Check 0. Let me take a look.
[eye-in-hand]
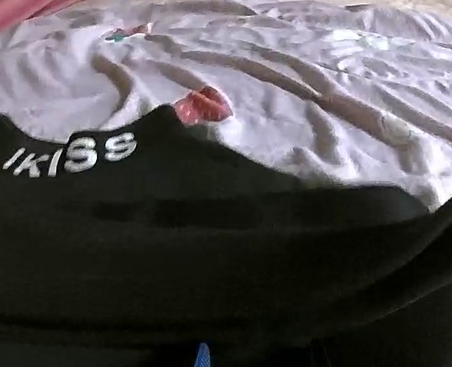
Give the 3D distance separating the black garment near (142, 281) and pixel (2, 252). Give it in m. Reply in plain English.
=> approx 0.072 meters
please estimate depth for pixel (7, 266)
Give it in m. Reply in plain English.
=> Pixel (7, 266) sits about 0.147 meters away.
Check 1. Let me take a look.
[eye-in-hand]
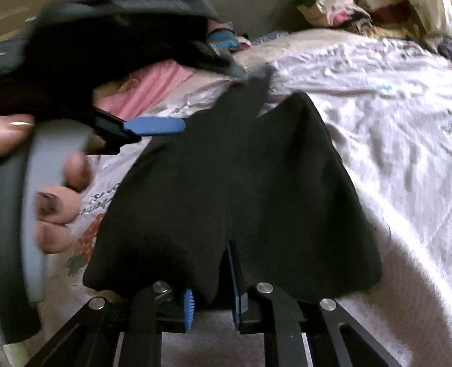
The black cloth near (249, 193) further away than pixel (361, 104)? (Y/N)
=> N
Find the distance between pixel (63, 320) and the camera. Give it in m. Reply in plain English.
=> 0.144 meters.
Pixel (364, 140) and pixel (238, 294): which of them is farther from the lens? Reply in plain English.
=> Pixel (364, 140) lies farther out.
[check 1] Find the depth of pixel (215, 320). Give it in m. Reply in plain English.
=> Roughly 0.106 meters.
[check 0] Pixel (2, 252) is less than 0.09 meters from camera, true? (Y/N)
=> N
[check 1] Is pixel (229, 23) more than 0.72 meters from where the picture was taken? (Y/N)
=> Y
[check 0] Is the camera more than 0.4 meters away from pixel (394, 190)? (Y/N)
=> N
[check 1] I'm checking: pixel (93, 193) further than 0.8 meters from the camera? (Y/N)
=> N
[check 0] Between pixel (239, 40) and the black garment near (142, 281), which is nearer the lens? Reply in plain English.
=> Going with the black garment near (142, 281).
